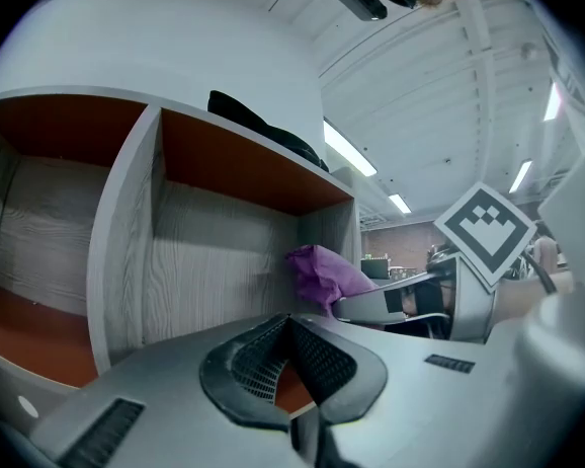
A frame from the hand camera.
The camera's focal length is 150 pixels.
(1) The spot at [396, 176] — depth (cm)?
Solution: 261.9 cm
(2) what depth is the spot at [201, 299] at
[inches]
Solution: 7.5 in
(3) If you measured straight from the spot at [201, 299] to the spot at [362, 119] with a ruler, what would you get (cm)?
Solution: 230.4 cm
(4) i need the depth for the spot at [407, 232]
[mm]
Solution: 4069 mm
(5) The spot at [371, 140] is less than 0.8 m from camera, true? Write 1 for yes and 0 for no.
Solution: 0
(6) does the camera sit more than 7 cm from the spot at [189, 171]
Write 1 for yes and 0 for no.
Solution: 1
